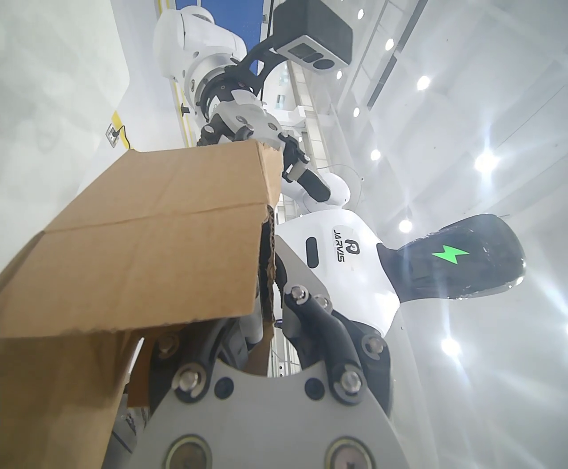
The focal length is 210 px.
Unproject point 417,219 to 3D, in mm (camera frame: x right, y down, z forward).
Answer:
(2752, -365, 3906)

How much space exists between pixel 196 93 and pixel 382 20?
633.6 cm

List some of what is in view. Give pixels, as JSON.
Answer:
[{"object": "carton", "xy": [146, 248]}]

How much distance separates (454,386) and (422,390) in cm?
56.5

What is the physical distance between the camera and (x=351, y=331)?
79 mm

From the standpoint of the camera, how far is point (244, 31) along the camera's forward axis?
2.23 meters

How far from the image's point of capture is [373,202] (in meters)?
4.76

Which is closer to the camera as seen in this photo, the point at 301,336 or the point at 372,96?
the point at 301,336

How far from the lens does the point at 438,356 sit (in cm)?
335.7

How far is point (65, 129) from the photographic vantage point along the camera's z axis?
0.33m

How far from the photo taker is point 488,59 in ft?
8.91

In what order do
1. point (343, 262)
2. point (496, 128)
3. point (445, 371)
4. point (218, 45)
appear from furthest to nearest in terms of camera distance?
point (445, 371) → point (496, 128) → point (343, 262) → point (218, 45)

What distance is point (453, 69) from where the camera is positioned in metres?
3.18

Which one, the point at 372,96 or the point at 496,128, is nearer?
the point at 496,128

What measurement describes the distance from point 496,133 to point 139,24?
4.55 m

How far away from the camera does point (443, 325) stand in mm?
3304

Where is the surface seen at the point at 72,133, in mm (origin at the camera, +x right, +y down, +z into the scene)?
(-352, -186, 350)

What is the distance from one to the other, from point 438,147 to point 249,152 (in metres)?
4.79
